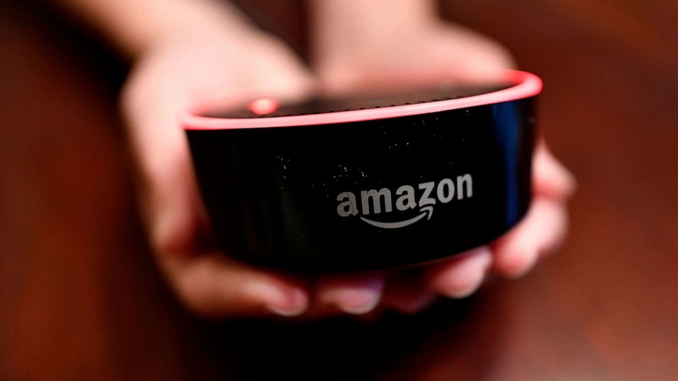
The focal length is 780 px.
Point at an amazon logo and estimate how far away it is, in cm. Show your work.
Position in the image: (404, 201)
Opposite edges: (337, 213), (472, 188)
Size in the image = sqrt((472 - 337)**2 + (213 - 188)**2) = 137 px
Physical size ~ 3.2 cm
Distance from the camera = focal length * physical size / size in the image = 780 * 3.2 / 137 = 18.2 cm
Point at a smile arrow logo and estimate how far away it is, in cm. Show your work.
Position in the image: (404, 222)
Opposite edges: (361, 219), (432, 213)
Size in the image = sqrt((432 - 361)**2 + (219 - 213)**2) = 71 px
Physical size ~ 1.7 cm
Distance from the camera = focal length * physical size / size in the image = 780 * 1.7 / 71 = 18.7 cm
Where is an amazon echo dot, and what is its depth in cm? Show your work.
Position in the image: (368, 175)
Opposite edges: (201, 191), (532, 153)
Size in the image = sqrt((532 - 201)**2 + (191 - 153)**2) = 333 px
Physical size ~ 7.8 cm
Distance from the camera = focal length * physical size / size in the image = 780 * 7.8 / 333 = 18.3 cm
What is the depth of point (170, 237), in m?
0.239
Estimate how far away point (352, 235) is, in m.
0.182
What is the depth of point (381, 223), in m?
0.181
